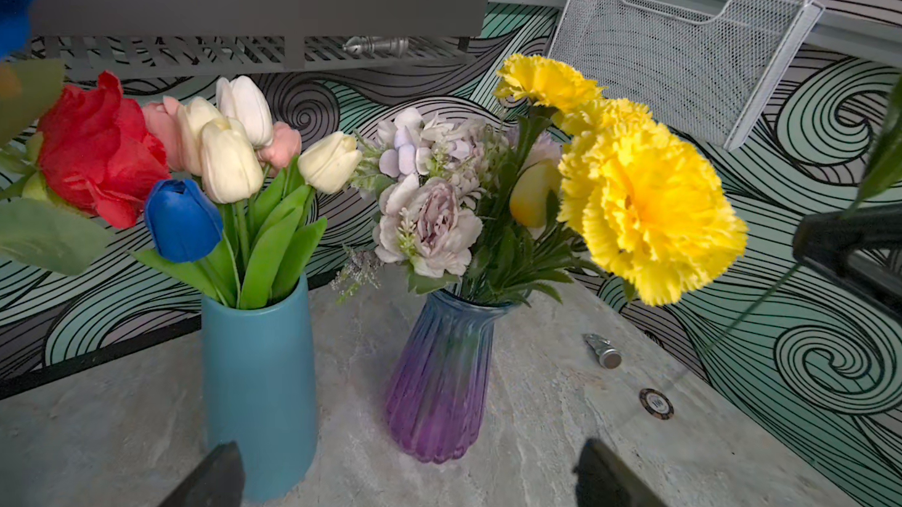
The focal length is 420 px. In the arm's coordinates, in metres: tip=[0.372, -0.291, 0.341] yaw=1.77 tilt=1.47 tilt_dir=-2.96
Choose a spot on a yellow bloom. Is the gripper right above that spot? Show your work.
Yellow bloom: pixel (537, 79)
Going straight down, the gripper lands: below the image
Offset right in the image ≈ 0.077 m
Offset up in the image ≈ 0.212 m
Image right, in the arm's axes = (cos(yaw), sin(yaw)) = (cos(1.77), sin(1.77)) = (-0.198, 0.980)
Image up, in the arm's axes = (-sin(yaw), cos(yaw)) = (-0.980, -0.198)
Move = offset right × image right + offset up × image up = 0.077 × (-0.198, 0.980) + 0.212 × (-0.980, -0.198) = (-0.223, 0.033) m
Target = tip + move = (0.372, -0.291) + (-0.223, 0.033) = (0.149, -0.258) m
Length of the move = √((-0.223)² + 0.033²) = 0.225 m
Lined up (within 0.02 m)? 0.225 ≥ 0.02, so no
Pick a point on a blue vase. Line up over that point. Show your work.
Blue vase: pixel (258, 343)
Going straight down, the gripper lands: below the image
Offset right in the image ≈ -0.086 m
Offset up in the image ≈ 0.145 m
Image right, in the arm's axes = (cos(yaw), sin(yaw)) = (cos(1.77), sin(1.77)) = (-0.198, 0.980)
Image up, in the arm's axes = (-sin(yaw), cos(yaw)) = (-0.980, -0.198)
Move = offset right × image right + offset up × image up = -0.086 × (-0.198, 0.980) + 0.145 × (-0.980, -0.198) = (-0.125, -0.113) m
Target = tip + move = (0.372, -0.291) + (-0.125, -0.113) = (0.247, -0.404) m
Length of the move = √((-0.125)² + (-0.113)²) = 0.169 m
Already lined up (within 0.02 m)? 0.169 ≥ 0.02, so no
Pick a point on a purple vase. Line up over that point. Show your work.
Purple vase: pixel (435, 407)
Going straight down, the gripper lands: below the image
Offset right in the image ≈ 0.059 m
Offset up in the image ≈ 0.186 m
Image right, in the arm's axes = (cos(yaw), sin(yaw)) = (cos(1.77), sin(1.77)) = (-0.198, 0.980)
Image up, in the arm's axes = (-sin(yaw), cos(yaw)) = (-0.980, -0.198)
Move = offset right × image right + offset up × image up = 0.059 × (-0.198, 0.980) + 0.186 × (-0.980, -0.198) = (-0.194, 0.021) m
Target = tip + move = (0.372, -0.291) + (-0.194, 0.021) = (0.178, -0.270) m
Length of the move = √((-0.194)² + 0.021²) = 0.195 m
Already lined up (within 0.02 m)? 0.195 ≥ 0.02, so no
